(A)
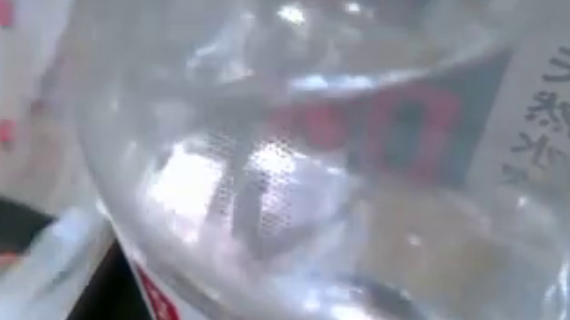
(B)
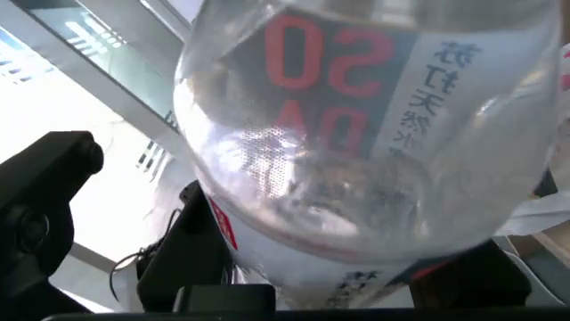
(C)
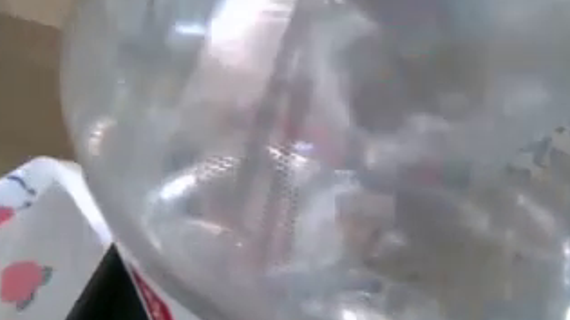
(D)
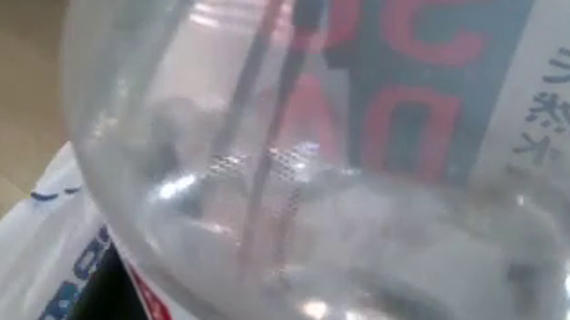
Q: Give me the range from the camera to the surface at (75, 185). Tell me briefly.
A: Depth: 0.234 metres.
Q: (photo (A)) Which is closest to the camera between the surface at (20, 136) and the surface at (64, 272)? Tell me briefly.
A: I'd say the surface at (64, 272).
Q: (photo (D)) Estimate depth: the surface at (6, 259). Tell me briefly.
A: Somewhere near 0.216 metres.
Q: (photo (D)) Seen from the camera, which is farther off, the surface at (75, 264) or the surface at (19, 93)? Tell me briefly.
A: The farther one is the surface at (19, 93).
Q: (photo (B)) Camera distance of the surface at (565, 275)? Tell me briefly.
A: 0.924 metres from the camera.
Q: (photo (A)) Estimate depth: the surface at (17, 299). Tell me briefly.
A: It's 0.408 metres away.
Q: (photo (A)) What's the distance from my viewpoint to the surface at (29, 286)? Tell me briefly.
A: Roughly 0.410 metres from the viewpoint.
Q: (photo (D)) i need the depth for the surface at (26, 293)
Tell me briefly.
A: About 0.215 metres from the camera.
